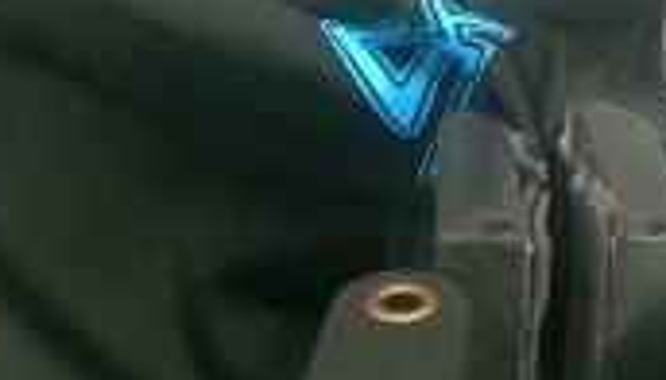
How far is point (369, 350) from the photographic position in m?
0.068

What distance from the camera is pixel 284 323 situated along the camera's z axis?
0.656ft

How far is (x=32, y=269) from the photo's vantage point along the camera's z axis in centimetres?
20.8

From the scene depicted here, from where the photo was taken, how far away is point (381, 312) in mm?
74

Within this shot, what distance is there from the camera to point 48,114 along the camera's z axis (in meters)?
0.220

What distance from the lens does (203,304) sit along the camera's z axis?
20.3 centimetres

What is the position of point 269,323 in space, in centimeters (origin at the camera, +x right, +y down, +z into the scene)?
(-1.4, 3.1, 20.0)

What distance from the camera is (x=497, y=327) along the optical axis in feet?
0.263

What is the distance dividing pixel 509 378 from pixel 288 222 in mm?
128

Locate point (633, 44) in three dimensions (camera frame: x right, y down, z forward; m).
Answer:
(0.086, -0.042, 0.230)

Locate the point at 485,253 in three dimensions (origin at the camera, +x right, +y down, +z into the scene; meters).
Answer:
(0.015, 0.006, 0.079)

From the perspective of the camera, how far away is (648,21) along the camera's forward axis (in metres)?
0.232

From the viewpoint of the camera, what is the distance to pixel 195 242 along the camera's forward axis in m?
0.208
